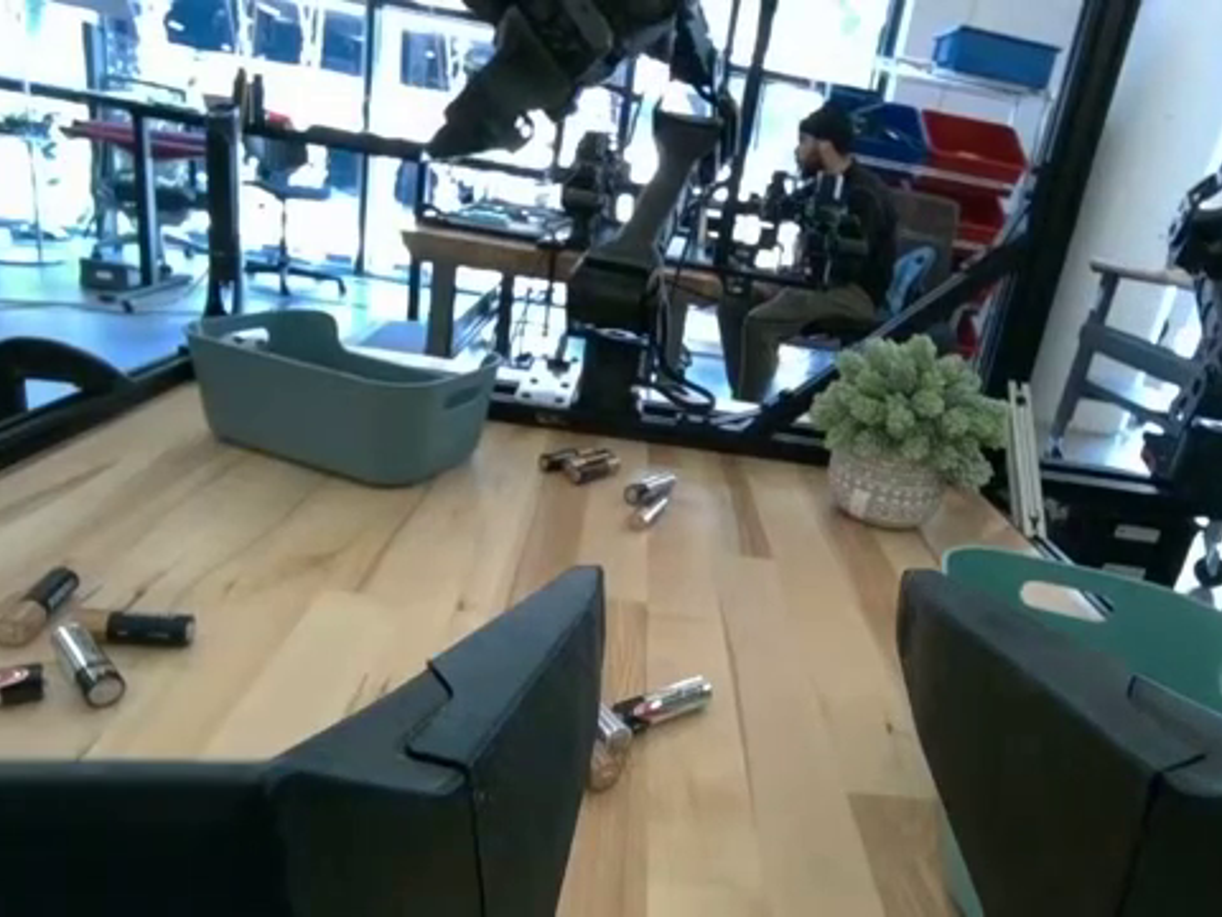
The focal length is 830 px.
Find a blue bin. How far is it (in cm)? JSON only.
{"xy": [973, 52], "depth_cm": 267.0}
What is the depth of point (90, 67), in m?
3.049
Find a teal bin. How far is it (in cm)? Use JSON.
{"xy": [367, 419], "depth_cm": 48.5}
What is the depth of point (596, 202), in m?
0.704
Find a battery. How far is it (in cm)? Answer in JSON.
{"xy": [85, 663], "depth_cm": 30.8}
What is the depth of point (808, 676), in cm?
38.9
